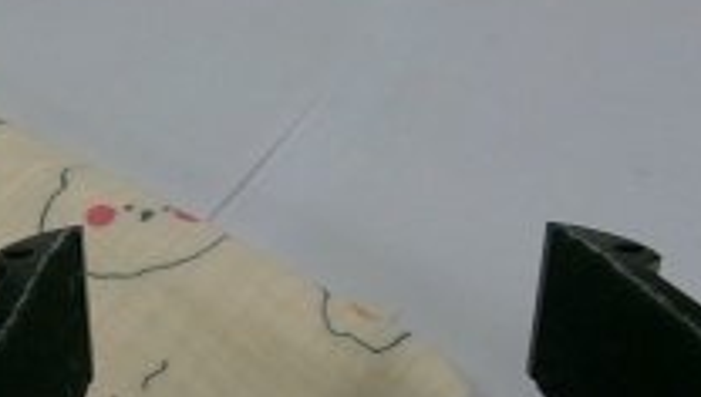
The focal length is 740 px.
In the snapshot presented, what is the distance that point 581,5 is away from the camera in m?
0.239

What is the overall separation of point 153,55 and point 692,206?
16.7 cm

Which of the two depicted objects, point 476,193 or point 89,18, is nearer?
point 476,193

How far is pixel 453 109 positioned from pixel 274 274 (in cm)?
8.0

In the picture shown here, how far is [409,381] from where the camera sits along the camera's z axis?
146 mm

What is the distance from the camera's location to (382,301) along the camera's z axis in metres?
0.182

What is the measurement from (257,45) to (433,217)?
90 millimetres

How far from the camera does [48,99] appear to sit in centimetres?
24.0

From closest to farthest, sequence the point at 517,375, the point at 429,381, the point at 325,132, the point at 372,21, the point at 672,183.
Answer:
the point at 429,381 → the point at 517,375 → the point at 672,183 → the point at 325,132 → the point at 372,21

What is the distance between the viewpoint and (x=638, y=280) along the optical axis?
8.8 cm

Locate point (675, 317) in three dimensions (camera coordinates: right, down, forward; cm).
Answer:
(3.4, 1.3, 8.2)

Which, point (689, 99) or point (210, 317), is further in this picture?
point (689, 99)

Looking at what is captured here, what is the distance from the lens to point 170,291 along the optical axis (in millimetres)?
166

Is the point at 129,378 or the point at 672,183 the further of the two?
the point at 672,183

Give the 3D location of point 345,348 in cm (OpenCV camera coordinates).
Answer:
(-0.1, 3.2, 15.5)

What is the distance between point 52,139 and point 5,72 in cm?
4.4

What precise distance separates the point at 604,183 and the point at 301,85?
0.299ft

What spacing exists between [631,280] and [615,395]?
0.046 ft

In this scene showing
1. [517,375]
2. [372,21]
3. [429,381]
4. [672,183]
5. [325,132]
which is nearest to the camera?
[429,381]

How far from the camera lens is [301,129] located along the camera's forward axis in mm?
219

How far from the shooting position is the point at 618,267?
91 mm

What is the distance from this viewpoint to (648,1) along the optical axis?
236mm

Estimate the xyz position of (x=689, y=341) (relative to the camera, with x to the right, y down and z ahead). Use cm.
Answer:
(3.4, 1.5, 8.0)
